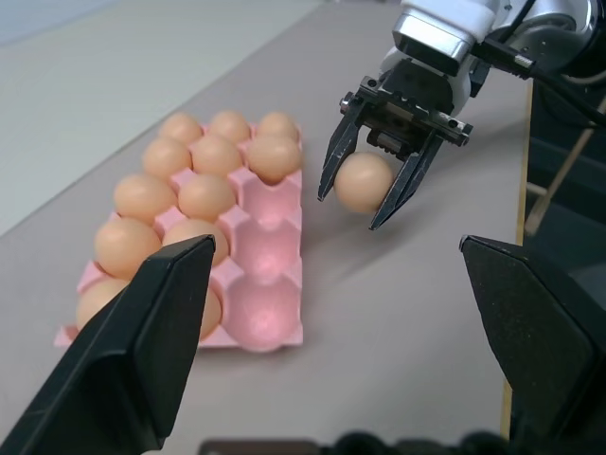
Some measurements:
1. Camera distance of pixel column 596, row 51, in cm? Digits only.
27.1
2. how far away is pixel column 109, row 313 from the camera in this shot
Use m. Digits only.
0.065
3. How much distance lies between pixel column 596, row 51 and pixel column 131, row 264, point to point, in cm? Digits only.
35.9
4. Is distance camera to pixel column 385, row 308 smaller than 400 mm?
Yes
